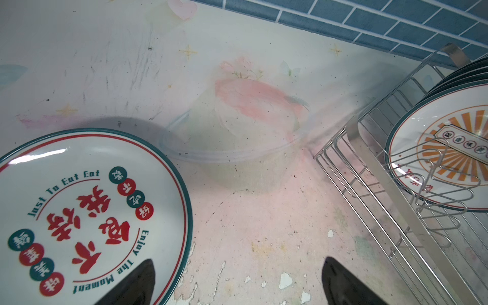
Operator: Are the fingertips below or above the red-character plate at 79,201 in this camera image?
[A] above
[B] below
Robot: [B] below
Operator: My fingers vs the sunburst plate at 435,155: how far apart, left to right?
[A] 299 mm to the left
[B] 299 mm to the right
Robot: [B] 299 mm to the right
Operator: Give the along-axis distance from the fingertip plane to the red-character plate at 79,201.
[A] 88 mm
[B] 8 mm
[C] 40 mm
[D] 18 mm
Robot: [A] 88 mm
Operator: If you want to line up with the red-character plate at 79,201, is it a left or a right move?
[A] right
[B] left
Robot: [B] left
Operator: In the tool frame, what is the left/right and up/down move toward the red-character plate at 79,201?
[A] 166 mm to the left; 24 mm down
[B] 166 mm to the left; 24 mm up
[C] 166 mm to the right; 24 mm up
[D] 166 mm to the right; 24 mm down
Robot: [A] 166 mm to the left; 24 mm down
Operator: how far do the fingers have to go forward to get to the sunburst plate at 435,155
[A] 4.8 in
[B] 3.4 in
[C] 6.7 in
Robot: [C] 6.7 in
